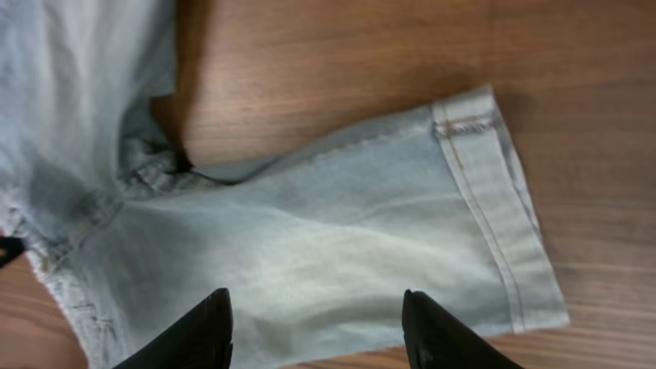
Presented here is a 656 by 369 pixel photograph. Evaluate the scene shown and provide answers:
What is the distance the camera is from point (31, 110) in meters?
0.345

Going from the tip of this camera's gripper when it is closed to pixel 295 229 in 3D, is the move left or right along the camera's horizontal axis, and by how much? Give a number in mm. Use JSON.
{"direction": "left", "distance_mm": 25}

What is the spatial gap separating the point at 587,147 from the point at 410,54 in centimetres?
13.0

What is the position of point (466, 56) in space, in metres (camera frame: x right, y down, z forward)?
(0.095, -0.085, 0.222)

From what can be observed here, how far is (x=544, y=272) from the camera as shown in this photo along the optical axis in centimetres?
23.4

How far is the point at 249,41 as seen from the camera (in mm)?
264

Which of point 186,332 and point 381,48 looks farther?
point 381,48

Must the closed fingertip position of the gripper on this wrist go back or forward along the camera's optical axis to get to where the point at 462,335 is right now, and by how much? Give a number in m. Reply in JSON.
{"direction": "back", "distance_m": 0.029}

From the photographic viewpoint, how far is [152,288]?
1.129 ft

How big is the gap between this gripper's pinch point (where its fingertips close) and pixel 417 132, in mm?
154

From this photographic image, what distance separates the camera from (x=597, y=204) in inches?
8.62

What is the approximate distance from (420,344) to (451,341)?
0.020 meters

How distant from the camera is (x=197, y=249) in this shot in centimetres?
32.2

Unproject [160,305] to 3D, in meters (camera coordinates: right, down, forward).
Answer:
(-0.172, 0.128, 0.346)

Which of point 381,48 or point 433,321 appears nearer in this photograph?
point 433,321

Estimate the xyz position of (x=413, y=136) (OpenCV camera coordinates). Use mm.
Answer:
(59, -31, 220)

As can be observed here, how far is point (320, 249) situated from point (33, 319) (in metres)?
0.445

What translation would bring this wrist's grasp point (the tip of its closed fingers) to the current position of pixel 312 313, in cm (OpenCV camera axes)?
(-1.1, 8.3, 20.7)

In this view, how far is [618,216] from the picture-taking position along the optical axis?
217mm

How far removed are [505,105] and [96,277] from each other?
0.424 m

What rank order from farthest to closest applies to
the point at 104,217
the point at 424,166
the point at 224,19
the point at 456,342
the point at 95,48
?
the point at 104,217 → the point at 95,48 → the point at 224,19 → the point at 424,166 → the point at 456,342

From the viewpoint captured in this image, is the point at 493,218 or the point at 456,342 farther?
the point at 493,218

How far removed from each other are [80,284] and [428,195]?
0.388 metres

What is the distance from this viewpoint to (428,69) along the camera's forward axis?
230 millimetres

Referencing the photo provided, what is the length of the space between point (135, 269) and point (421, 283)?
0.937ft

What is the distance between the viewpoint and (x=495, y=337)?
0.262m

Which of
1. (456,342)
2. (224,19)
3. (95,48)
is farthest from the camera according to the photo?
(95,48)
